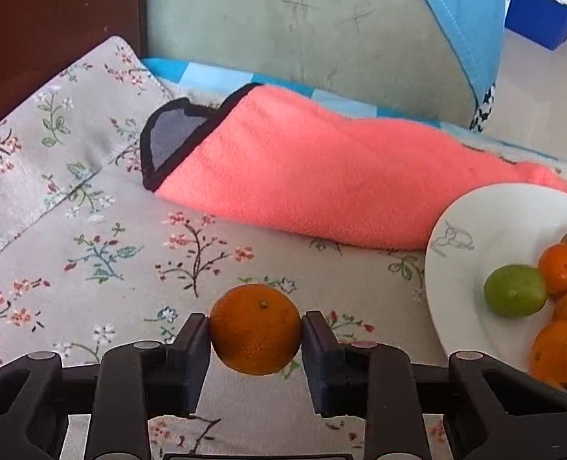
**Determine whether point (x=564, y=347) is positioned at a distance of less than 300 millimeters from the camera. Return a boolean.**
true

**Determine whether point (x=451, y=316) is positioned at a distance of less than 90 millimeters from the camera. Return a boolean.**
false

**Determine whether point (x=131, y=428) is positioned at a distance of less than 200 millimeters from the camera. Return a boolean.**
true

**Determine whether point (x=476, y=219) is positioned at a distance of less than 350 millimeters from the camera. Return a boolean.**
true

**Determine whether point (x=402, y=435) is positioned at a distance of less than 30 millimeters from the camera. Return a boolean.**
false

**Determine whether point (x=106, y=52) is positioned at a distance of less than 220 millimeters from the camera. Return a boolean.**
false

